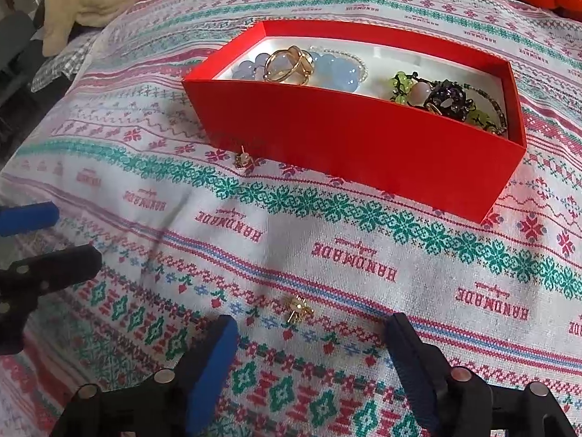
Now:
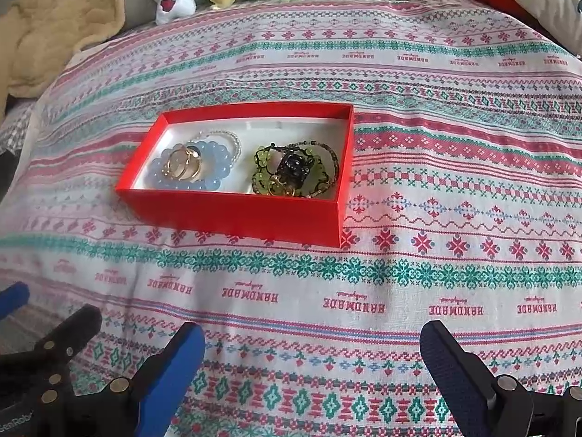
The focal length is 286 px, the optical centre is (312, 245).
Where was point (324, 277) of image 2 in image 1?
[462, 259]
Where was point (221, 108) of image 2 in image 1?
[341, 25]
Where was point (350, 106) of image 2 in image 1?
[507, 62]
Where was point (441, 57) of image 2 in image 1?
[560, 63]
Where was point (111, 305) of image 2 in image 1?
[134, 236]
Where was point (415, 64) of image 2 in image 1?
[536, 62]
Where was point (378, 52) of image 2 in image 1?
[500, 39]
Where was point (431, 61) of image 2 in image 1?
[551, 63]
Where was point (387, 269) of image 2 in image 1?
[534, 264]
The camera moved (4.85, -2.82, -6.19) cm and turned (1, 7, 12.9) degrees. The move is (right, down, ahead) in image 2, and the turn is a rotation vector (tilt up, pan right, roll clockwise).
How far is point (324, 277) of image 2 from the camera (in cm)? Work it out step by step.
Match in image 1: (462, 259)
Lens distortion: too large to triangulate
Depth ≈ 19.4 cm
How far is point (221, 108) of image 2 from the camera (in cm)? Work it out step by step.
Match in image 1: (341, 25)
Lens distortion: too large to triangulate
Depth ≈ 21.5 cm
